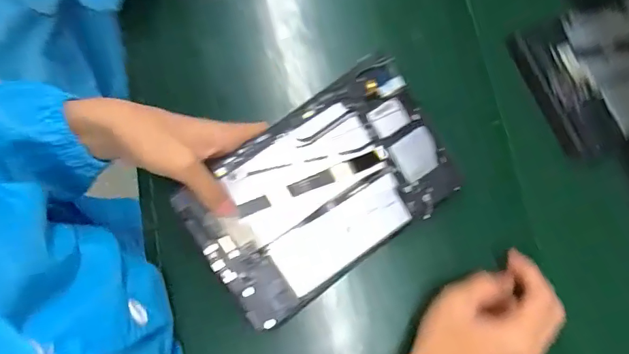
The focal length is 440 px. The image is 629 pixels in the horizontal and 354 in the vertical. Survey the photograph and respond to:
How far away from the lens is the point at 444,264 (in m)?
0.435

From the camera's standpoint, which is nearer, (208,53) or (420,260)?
(420,260)

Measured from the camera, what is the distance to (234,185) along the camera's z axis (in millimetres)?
397

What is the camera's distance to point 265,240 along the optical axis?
0.403m

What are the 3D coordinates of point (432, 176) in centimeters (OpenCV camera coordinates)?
(11.6, 0.0, 43.4)

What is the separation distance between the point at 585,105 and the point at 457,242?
20.1cm

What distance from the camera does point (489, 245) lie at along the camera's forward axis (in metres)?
0.442

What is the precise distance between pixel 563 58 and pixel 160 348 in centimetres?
47.8

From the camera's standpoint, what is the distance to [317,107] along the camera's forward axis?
411mm

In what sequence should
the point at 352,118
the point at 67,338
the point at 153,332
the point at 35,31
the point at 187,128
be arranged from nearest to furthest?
the point at 67,338 < the point at 153,332 < the point at 187,128 < the point at 352,118 < the point at 35,31

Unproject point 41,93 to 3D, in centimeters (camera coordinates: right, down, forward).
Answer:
(-22.9, -7.0, 37.0)

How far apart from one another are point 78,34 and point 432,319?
1.765 ft

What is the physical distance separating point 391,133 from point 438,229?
0.105m

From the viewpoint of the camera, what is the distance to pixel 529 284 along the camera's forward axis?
0.382 meters

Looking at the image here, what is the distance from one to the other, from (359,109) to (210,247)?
187 mm

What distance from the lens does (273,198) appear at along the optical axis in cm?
40.8

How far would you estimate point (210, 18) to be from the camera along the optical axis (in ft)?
1.786

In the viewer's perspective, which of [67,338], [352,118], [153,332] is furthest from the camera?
[352,118]

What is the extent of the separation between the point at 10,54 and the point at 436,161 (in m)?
0.578

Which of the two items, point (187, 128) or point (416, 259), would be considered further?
point (416, 259)

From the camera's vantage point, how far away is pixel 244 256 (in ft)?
1.311

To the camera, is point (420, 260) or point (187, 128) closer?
point (187, 128)

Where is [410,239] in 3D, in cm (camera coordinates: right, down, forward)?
(9.4, 6.1, 43.3)
